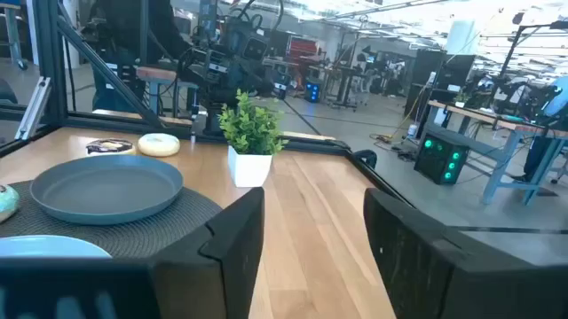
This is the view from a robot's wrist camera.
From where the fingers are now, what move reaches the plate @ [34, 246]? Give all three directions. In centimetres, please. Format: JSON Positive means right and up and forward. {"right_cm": -26.8, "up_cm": -13.1, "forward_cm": 14.8}
